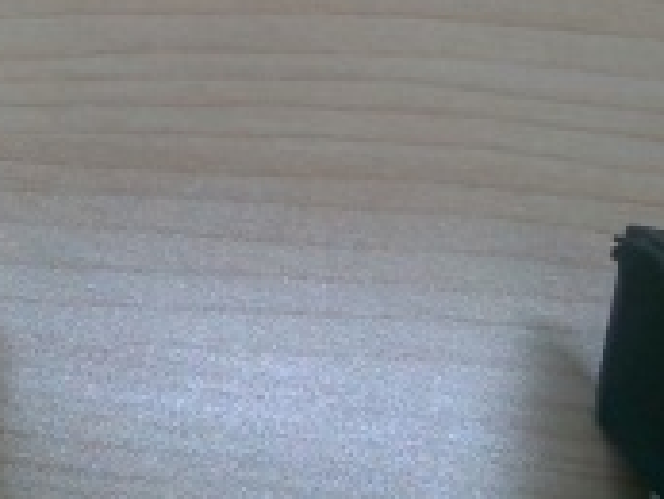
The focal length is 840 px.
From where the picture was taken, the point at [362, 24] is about 137 millimeters away.
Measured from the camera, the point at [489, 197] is 126 millimeters away.
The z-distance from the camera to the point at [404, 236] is 121 millimeters.
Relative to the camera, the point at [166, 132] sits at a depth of 123 millimeters.
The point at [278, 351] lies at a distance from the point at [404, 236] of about 25 millimeters.
